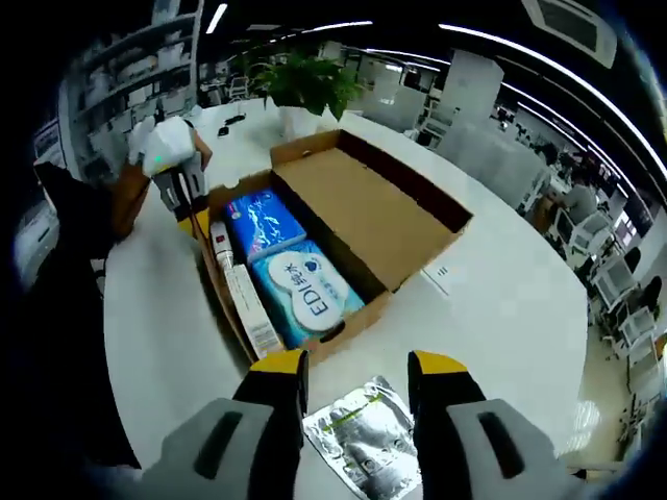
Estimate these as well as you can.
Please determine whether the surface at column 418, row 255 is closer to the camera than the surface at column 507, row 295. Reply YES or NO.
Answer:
YES.
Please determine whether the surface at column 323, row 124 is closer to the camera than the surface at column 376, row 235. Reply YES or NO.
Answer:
NO.
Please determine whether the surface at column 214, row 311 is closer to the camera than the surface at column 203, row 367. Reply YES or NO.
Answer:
NO.
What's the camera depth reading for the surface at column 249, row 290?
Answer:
8.8 inches.
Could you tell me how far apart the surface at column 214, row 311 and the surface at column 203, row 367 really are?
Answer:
3.2 inches.
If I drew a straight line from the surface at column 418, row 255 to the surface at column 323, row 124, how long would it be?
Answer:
34.5 inches.
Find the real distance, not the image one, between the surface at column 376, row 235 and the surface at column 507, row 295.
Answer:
13.1 inches.
